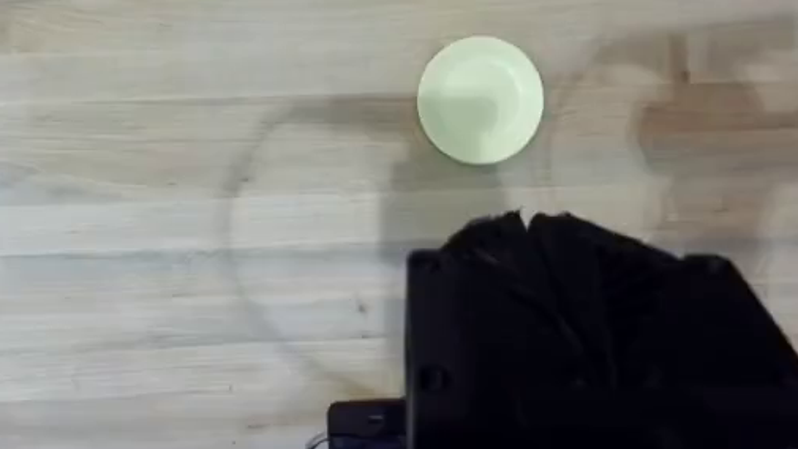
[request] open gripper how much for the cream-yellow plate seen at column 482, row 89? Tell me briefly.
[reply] Best guess: 114 millimetres.
